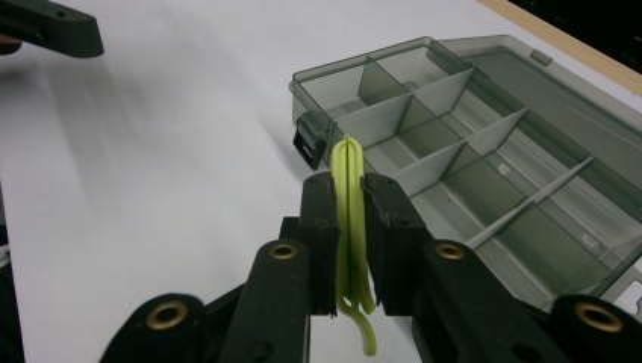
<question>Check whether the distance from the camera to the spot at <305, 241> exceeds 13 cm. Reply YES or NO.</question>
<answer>NO.</answer>
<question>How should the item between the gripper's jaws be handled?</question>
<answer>Grip it firmly enough that it doesn't slip, but gently, since it looks thin and flexible.</answer>
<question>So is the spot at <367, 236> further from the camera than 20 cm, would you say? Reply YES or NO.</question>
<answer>NO.</answer>
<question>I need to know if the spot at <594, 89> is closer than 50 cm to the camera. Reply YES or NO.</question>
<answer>YES.</answer>
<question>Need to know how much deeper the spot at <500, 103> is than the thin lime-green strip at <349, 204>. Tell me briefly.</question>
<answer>Approximately 14.7 cm.</answer>
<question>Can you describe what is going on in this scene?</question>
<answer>A black gripper is holding a thin, flexible yellow-green item over a white surface. Beyond it sits an open, see-through grey plastic organizer box divided into compartments. Part of another dark object is visible in the upper left corner.</answer>
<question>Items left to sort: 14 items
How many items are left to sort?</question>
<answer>14 items</answer>
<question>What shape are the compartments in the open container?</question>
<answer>Rectangular</answer>
